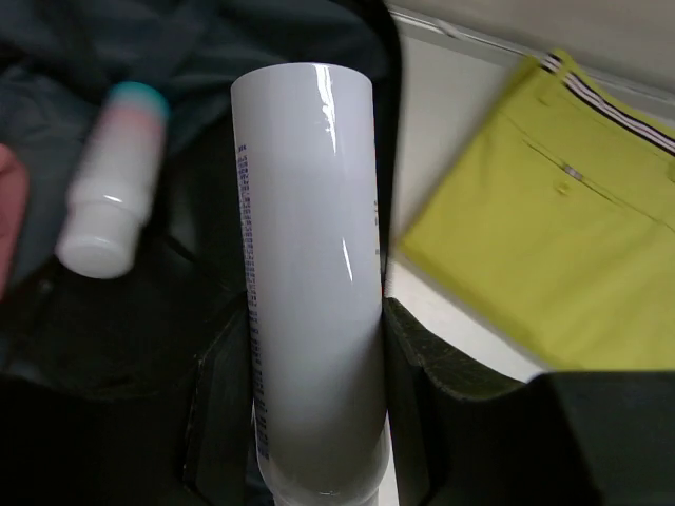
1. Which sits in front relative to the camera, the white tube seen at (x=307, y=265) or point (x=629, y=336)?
The white tube seen at (x=307, y=265)
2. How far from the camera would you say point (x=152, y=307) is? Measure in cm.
~27.6 centimetres
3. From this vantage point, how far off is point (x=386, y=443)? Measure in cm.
~12.6 centimetres
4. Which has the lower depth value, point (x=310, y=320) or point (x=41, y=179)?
Point (x=310, y=320)
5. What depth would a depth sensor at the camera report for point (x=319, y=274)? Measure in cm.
~10.9 centimetres
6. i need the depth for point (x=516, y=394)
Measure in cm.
~4.1 centimetres
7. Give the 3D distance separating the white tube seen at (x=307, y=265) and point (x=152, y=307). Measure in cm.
~20.7 centimetres
